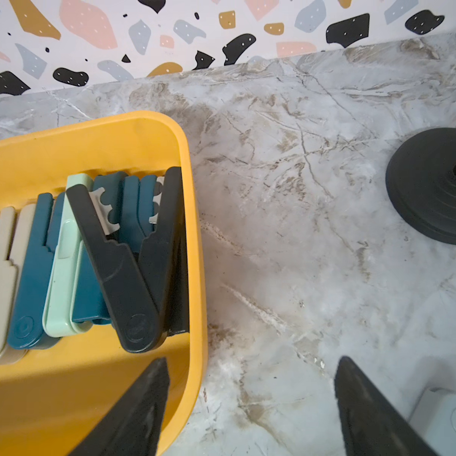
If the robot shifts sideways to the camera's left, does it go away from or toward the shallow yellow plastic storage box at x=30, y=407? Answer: Toward
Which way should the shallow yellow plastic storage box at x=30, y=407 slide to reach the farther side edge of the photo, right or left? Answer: Right
